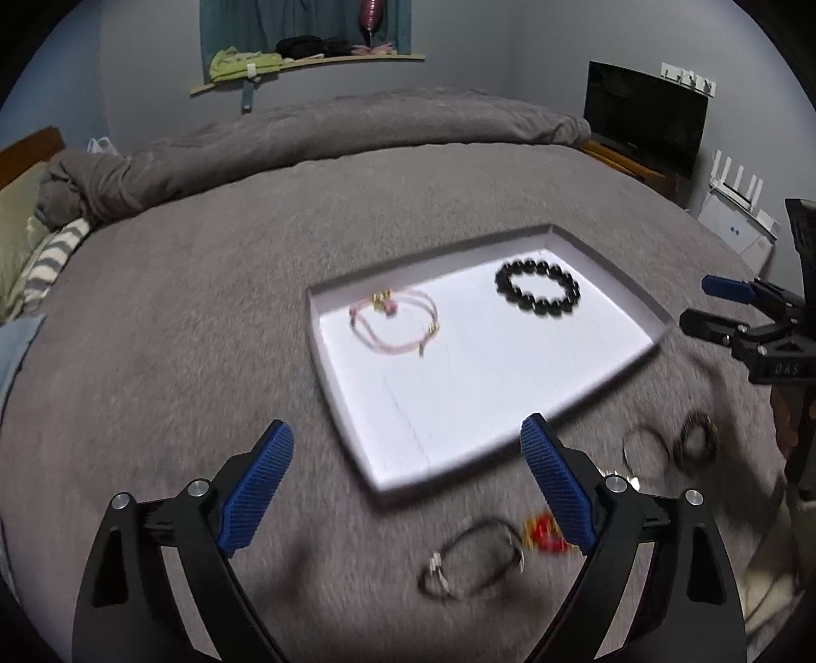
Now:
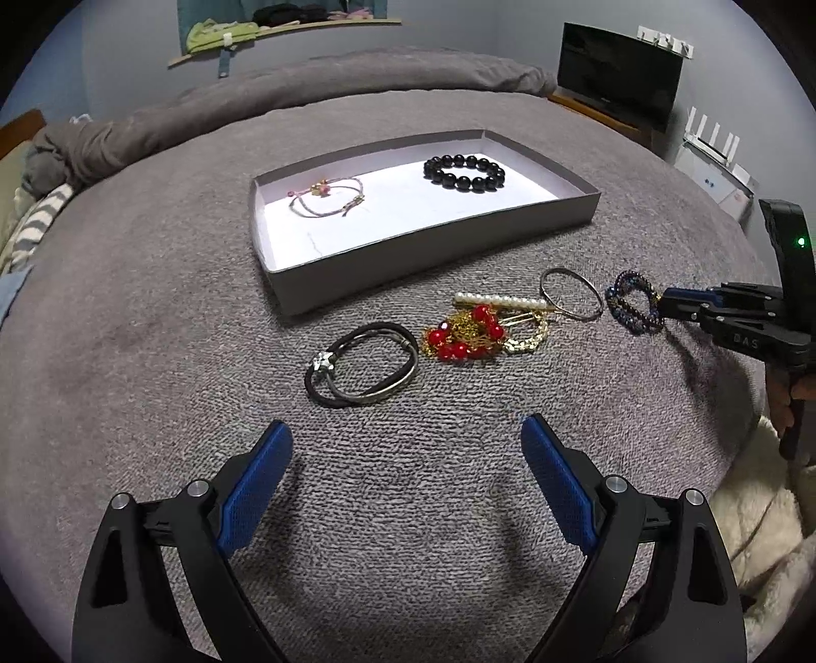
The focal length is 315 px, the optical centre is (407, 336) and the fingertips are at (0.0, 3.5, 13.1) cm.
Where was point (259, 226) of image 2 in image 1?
[325, 365]
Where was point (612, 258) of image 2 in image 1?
[679, 398]
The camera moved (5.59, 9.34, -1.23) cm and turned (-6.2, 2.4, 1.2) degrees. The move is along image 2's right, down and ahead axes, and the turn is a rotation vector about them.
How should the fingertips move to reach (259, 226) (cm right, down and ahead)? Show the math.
Same point in image 1: (325, 365)
Lens distortion: too large to triangulate
Estimated depth ≈ 22.6 cm
Right of the camera ≈ -12.1 cm
Down from the camera ≈ -9.1 cm
From the fingertips = (right, down, depth) - fingertips = (-12.1, -9.1, 22.6) - (0.0, 3.5, 13.1) = (-12.1, -12.6, 9.5) cm
Between the fingers? no
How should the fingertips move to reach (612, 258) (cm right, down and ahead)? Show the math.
Same point in image 1: (679, 398)
Lens distortion: too large to triangulate
Estimated depth ≈ 22.1 cm
Right of the camera ≈ 17.4 cm
Down from the camera ≈ -6.7 cm
From the fingertips = (right, down, depth) - fingertips = (17.4, -6.7, 22.1) - (0.0, 3.5, 13.1) = (17.4, -10.2, 9.0) cm
Between the fingers? no
